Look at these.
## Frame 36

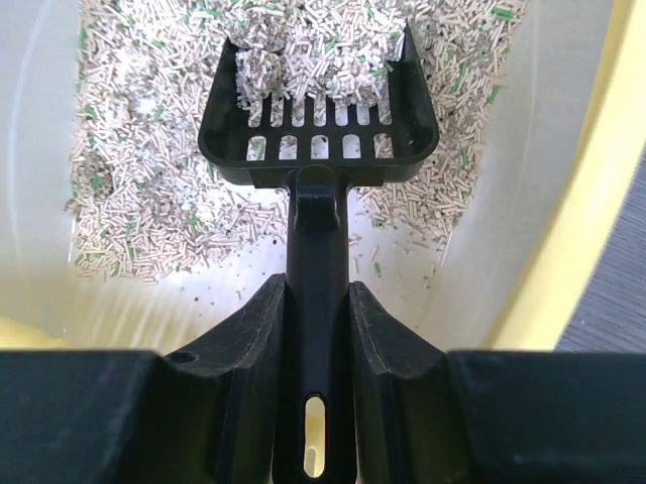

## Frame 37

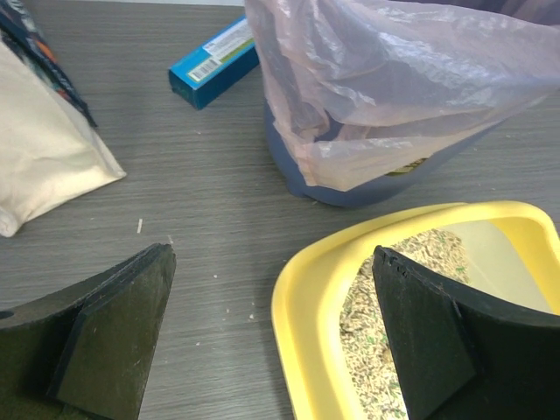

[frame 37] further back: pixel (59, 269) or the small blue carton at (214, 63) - The small blue carton at (214, 63).
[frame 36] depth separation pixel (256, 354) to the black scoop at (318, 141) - 11 cm.
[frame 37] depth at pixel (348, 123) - 20 cm.
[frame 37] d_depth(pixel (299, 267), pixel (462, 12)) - 14 cm.
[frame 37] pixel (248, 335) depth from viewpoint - 37 cm.
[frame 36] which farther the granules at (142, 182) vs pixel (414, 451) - The granules at (142, 182).
